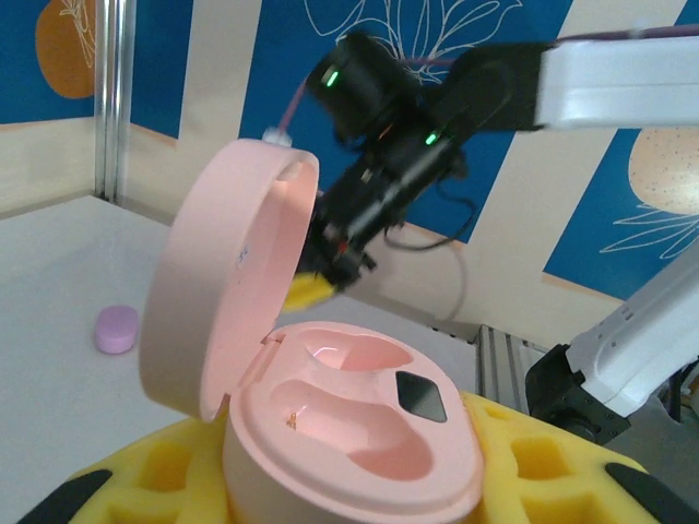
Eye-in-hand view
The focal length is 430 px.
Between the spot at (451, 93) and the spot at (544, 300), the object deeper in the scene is the spot at (544, 300).
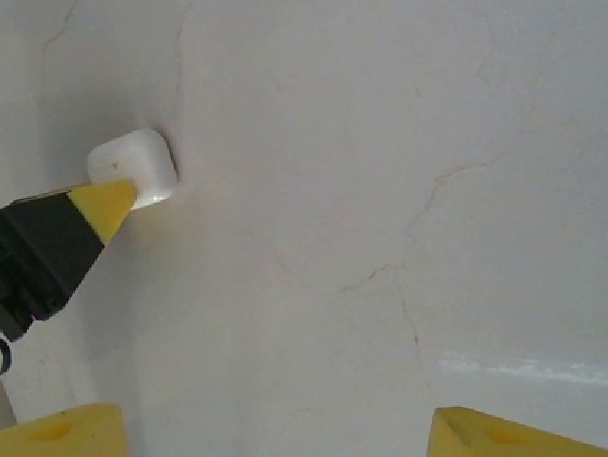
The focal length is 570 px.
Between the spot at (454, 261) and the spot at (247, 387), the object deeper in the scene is the spot at (247, 387).
